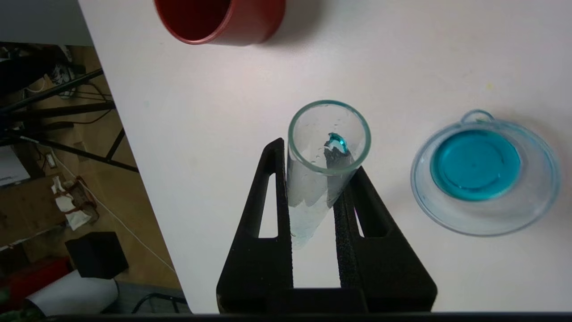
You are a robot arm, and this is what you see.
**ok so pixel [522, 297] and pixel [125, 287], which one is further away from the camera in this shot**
The farther one is pixel [125, 287].

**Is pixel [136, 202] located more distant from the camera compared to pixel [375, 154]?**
yes

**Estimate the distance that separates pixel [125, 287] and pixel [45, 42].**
The distance is about 1.89 m.

